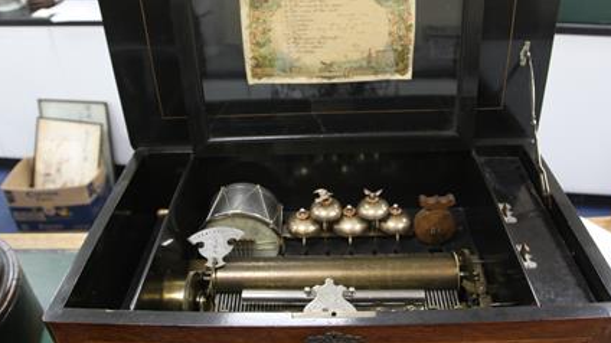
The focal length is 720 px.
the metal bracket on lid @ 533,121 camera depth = 86 centimetres
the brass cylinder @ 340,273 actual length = 27 centimetres
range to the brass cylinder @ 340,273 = 79 centimetres
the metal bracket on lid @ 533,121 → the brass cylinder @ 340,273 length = 30 centimetres
